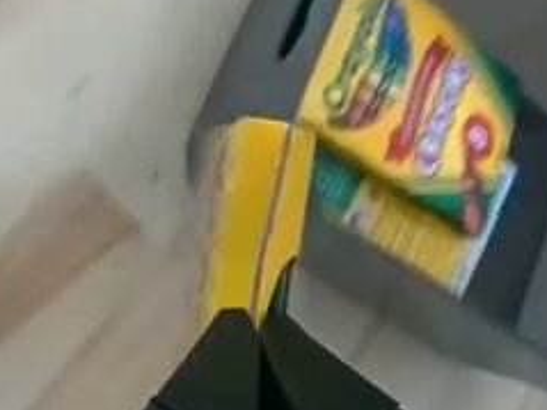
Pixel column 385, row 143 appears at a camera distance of 29.5 centimeters.
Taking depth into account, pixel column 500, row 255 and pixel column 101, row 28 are 21.4 centimeters apart.
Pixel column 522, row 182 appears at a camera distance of 37.2 centimeters.
